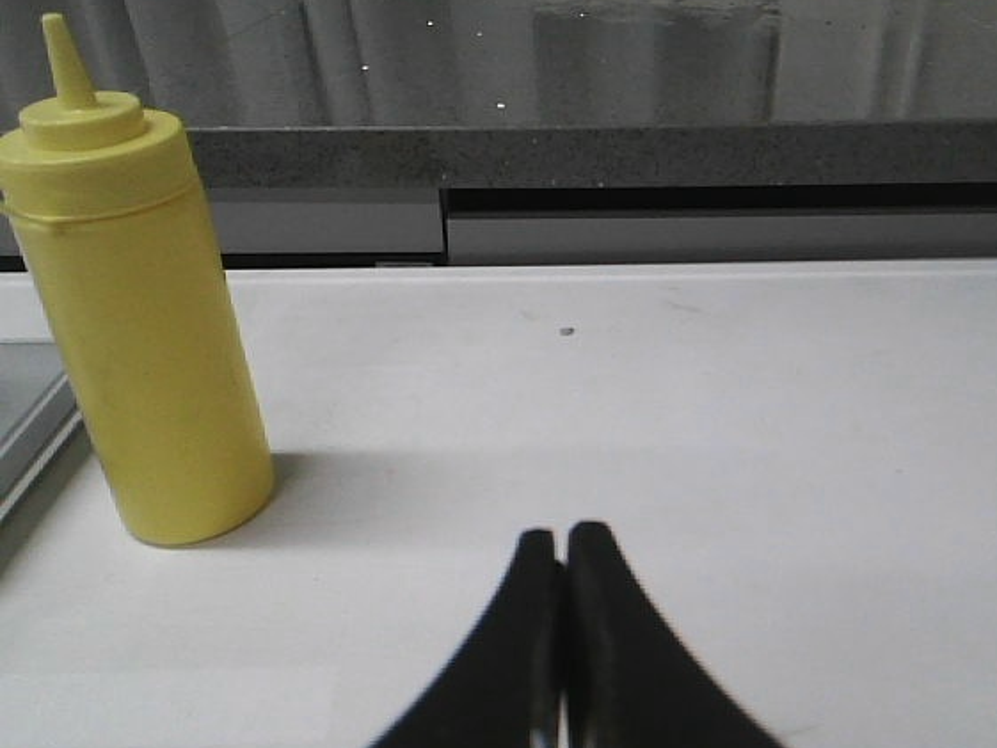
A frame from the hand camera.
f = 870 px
| fingertip-to-bottle seen at (137,313) distance | 24.1 cm |
